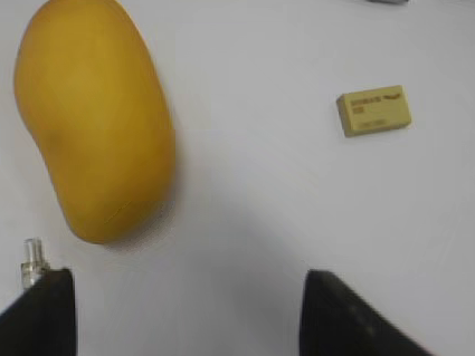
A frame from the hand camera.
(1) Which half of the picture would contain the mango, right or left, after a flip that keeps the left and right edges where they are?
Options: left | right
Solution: left
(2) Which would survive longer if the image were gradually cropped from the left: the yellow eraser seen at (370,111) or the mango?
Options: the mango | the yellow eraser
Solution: the yellow eraser
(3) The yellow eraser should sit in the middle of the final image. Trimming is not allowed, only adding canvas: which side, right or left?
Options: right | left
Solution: right
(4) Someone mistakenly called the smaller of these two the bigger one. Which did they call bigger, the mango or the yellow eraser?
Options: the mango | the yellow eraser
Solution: the yellow eraser
